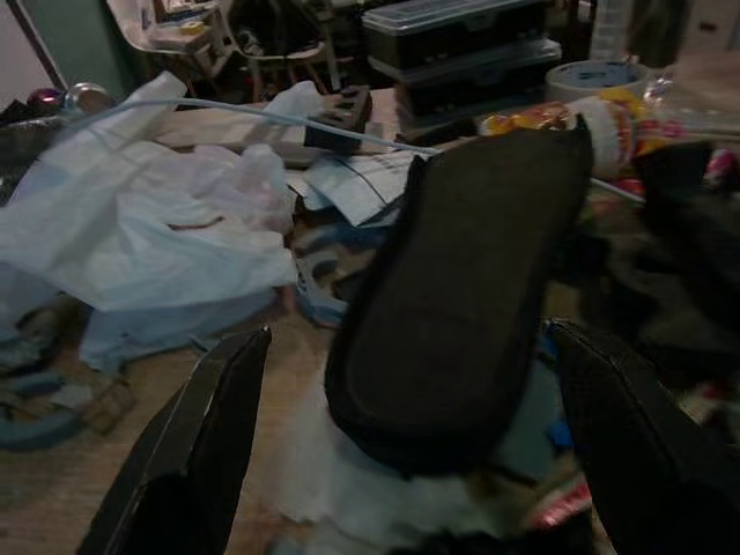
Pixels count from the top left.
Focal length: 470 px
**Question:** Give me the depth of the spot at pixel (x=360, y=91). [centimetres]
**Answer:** 53.1 centimetres.

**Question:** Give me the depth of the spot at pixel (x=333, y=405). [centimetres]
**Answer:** 16.9 centimetres.

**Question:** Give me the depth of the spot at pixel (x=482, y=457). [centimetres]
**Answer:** 16.3 centimetres.

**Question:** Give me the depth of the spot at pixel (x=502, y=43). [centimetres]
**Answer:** 49.7 centimetres.

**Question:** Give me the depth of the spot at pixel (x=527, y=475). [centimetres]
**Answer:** 16.6 centimetres.

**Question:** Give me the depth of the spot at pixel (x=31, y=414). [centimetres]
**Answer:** 23.3 centimetres.

